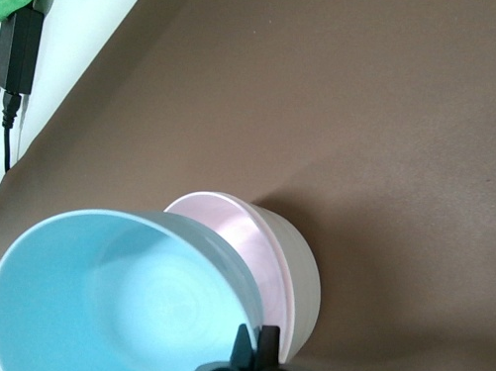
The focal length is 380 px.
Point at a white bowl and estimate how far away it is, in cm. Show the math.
Position in the image: (302, 266)
Edges: (210, 192), (313, 328)
Span in pixels = sqrt((313 - 210)^2 + (328 - 192)^2) = 171 px
True span ≈ 10.5 cm
Depth = focal length * true span / span in pixels = 380 * 10.5 / 171 = 23.3 cm
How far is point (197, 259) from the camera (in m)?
0.188
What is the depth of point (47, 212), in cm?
47.6
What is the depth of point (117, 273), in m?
0.194
